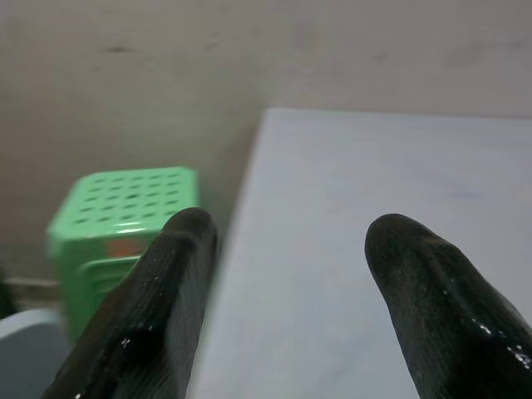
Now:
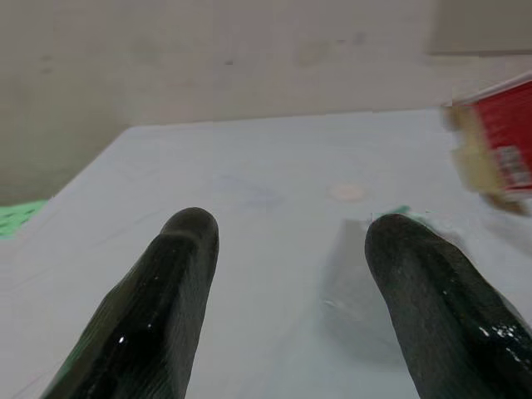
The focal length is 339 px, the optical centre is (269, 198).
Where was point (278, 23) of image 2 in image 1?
[423, 21]
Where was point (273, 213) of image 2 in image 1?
[485, 210]
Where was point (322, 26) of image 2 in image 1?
[467, 28]
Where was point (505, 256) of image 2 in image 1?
out of view
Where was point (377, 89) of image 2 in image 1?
[510, 99]
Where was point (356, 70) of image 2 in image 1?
[492, 77]
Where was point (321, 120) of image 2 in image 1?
[450, 124]
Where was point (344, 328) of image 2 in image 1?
out of view
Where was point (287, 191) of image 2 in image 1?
[483, 191]
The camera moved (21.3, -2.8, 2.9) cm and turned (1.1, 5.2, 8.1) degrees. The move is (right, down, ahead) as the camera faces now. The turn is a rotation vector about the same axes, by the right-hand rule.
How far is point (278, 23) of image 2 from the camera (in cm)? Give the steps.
Same point in image 1: (423, 21)
Lens distortion: small
Corrected for the turn = (423, 21) rotated by (-1.1, -5.2, -8.1) degrees = (362, 18)
Parallax in x = 362 - 278 = 84 px
Pixels from centre = 362 - 269 = 93 px
Depth = (focal length · move right - pixels from centre · move ahead) / parallax = (339 · 21.3 - 93 · 2.9) / 84 = (7220.7 - 269.7) / 84 = 6951 / 84 = 82.8 cm
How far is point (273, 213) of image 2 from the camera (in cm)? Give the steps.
Same point in image 1: (485, 210)
Lens distortion: small
Corrected for the turn = (485, 210) rotated by (-1.1, -5.2, -8.1) degrees = (444, 189)
Parallax in x = 444 - 273 = 171 px
Pixels from centre = 444 - 269 = 175 px
Depth = (focal length · move right - pixels from centre · move ahead) / parallax = (339 · 21.3 - 175 · 2.9) / 171 = (7220.7 - 507.5) / 171 = 6713.2 / 171 = 39.3 cm
